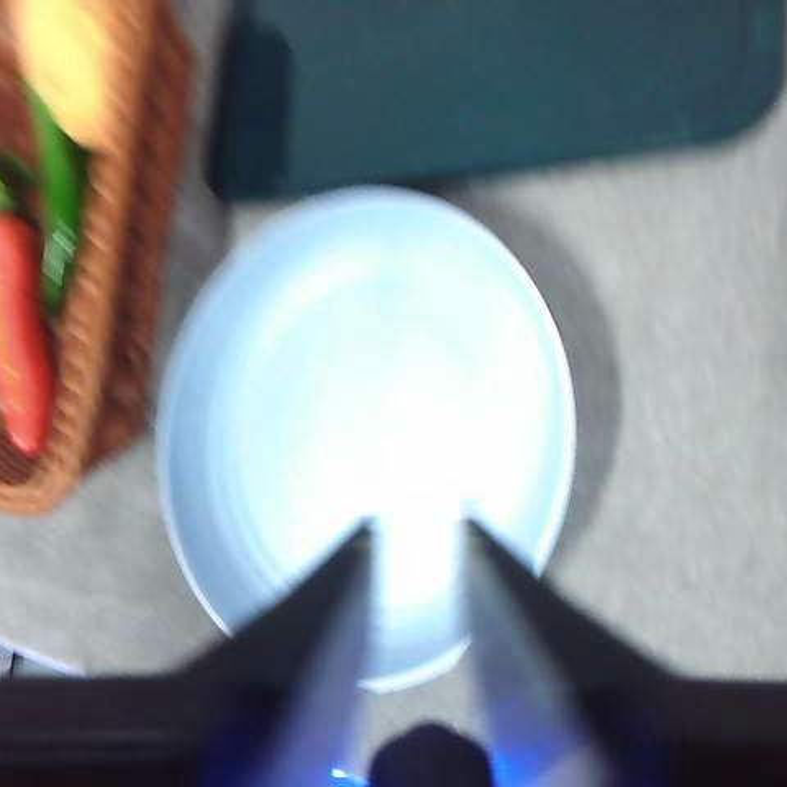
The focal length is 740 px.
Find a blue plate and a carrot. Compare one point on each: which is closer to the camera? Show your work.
Blue plate: at (376, 395), depth ≈ 31.9 cm
Carrot: at (2, 320), depth ≈ 38.8 cm
Comparison: 31.9 < 38.8
Closer to the camera: blue plate
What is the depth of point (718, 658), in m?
0.242
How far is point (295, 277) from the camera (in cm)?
33.6
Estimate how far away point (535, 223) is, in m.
0.290
